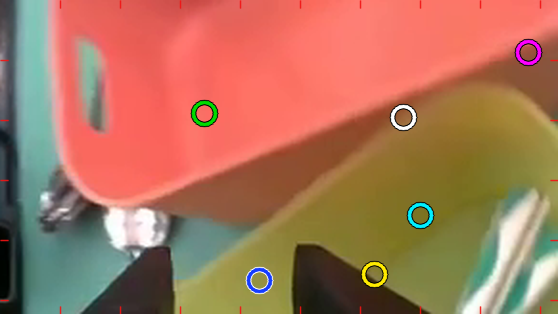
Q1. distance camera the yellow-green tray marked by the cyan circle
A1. approx. 22.0 centimeters

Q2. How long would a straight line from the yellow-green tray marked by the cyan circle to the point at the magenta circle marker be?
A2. approx. 6.9 centimeters

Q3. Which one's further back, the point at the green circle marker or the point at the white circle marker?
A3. the point at the green circle marker

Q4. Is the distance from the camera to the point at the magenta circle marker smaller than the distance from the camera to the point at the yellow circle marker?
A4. yes

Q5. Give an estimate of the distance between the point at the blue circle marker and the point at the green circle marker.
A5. approx. 10.9 centimeters

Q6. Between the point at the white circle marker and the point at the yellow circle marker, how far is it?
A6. approx. 7.7 centimeters

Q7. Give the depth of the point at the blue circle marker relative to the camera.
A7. approx. 21.0 centimeters

